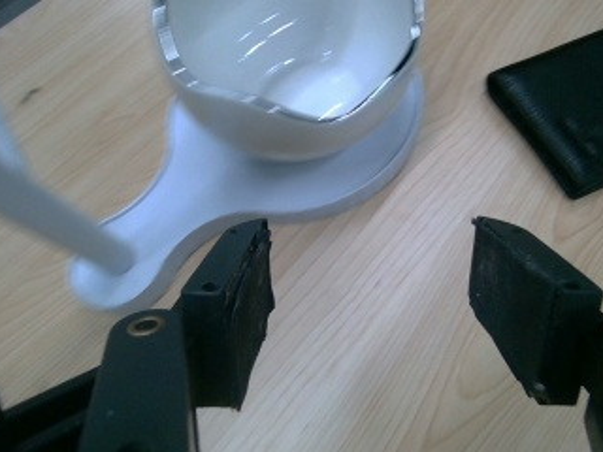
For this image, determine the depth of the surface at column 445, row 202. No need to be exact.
around 23cm
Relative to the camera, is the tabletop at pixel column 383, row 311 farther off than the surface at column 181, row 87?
yes
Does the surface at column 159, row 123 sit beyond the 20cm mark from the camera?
yes
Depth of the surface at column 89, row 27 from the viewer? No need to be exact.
around 36cm
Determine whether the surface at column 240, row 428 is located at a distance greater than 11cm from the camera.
yes
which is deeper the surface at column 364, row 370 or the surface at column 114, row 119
the surface at column 114, row 119
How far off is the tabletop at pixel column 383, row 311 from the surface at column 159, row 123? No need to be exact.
around 20cm
